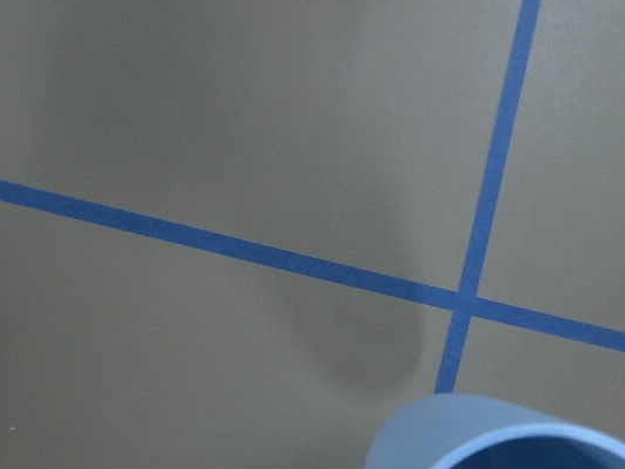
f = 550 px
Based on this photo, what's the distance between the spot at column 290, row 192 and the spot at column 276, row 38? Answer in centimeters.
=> 7.9
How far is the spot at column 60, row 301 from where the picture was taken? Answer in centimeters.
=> 27.7
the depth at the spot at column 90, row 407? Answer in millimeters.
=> 276
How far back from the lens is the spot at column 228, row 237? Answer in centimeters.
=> 27.9
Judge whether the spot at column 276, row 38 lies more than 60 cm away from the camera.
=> No
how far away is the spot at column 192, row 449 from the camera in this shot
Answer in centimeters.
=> 27.7
